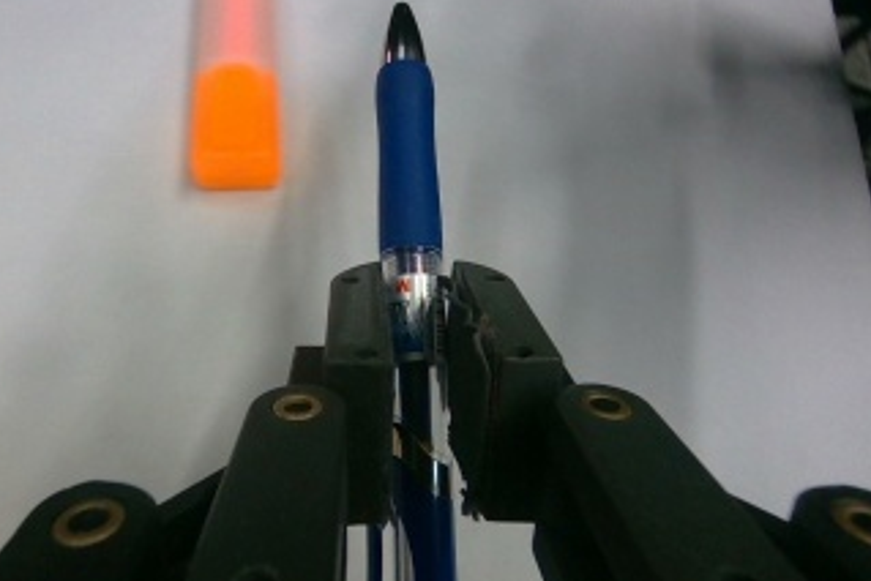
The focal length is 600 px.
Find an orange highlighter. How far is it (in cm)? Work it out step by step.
Location: (238, 159)
Endpoints: (195, 79), (274, 79)
Size in the image = 274 − 195 = 79 px
Actual size ≈ 2.4 cm
Distance = focal length × actual size / size in the image = 600 × 2.4 / 79 = 18.2 cm
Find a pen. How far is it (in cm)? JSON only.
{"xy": [410, 197], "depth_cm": 9.2}
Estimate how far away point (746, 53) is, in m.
0.233
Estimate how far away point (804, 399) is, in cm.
16.6
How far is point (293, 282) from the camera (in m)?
0.169
